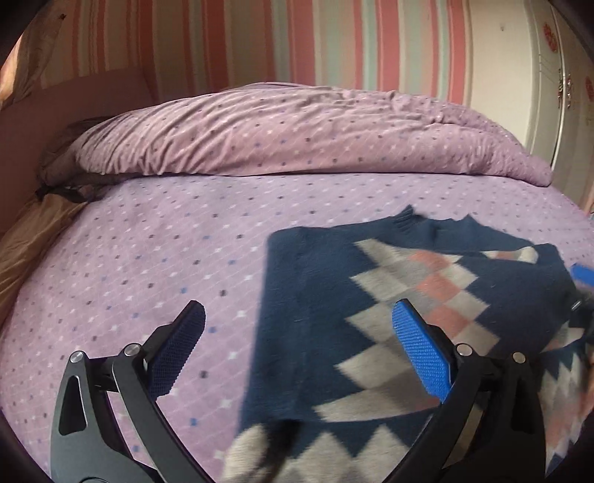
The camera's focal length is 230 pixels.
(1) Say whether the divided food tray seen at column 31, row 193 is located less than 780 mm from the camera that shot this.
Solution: The camera can't see the divided food tray from here.
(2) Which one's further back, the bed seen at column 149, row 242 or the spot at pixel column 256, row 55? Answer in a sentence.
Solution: Between the bed seen at column 149, row 242 and the spot at pixel column 256, row 55, the greater distance from the camera belongs to the spot at pixel column 256, row 55.
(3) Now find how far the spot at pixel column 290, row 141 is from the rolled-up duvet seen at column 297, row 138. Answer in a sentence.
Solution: The vector from the rolled-up duvet seen at column 297, row 138 to the spot at pixel column 290, row 141 has a length of 16 mm.
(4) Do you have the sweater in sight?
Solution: yep
